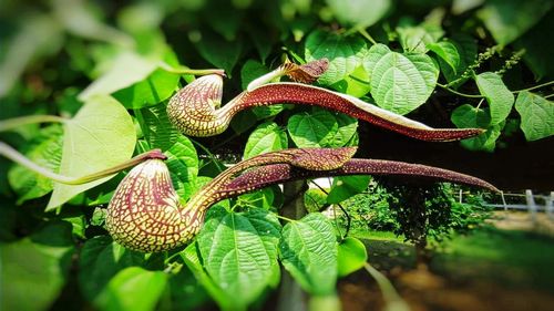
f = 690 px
Operator: The curved flower tube at (176,220), length end to end, in cm? Roughly is fine. Tell me briefly.
Robot: Looks like 20 cm.
Operator: What's the depth to the curved flower tube at (176,220), in cm? Roughly is fine. Tell me briefly.
Robot: 36 cm, roughly.
